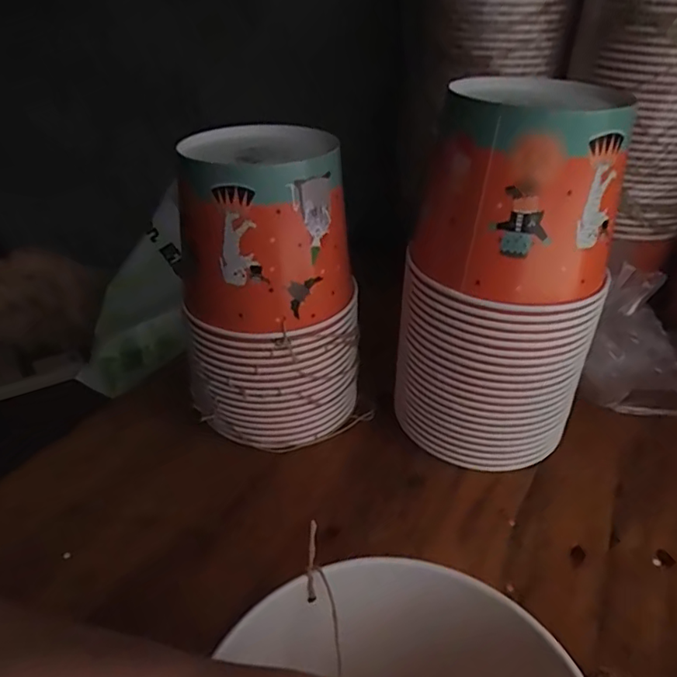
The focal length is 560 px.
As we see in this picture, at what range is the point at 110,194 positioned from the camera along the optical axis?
1118 mm

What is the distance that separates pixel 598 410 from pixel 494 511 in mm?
176

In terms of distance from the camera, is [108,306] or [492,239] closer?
[492,239]

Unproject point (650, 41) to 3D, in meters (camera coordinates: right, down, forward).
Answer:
(0.276, -0.263, 0.492)

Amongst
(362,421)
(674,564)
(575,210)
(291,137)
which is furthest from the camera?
(362,421)

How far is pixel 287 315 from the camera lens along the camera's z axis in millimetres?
447

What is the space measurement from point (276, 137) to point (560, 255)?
26.4 cm

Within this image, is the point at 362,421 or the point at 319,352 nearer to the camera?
the point at 319,352

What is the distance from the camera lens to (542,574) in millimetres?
414

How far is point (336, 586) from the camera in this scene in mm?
269

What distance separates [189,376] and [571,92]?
15.64 inches

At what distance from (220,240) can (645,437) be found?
1.412 ft

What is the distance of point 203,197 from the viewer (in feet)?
1.341

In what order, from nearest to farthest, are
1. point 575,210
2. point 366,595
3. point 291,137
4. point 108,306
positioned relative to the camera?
point 366,595, point 575,210, point 291,137, point 108,306

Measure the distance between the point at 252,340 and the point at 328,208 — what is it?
0.123 metres

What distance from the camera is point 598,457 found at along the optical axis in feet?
1.663

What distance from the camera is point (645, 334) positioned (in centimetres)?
51.9

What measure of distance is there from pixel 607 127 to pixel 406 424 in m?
0.299

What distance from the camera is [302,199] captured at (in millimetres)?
412

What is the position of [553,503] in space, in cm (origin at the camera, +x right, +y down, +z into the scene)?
(18.0, 13.8, 46.6)

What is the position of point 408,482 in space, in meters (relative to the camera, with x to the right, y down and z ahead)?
(0.062, 0.126, 0.488)

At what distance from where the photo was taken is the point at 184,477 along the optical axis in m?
0.486

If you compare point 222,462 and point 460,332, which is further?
point 222,462
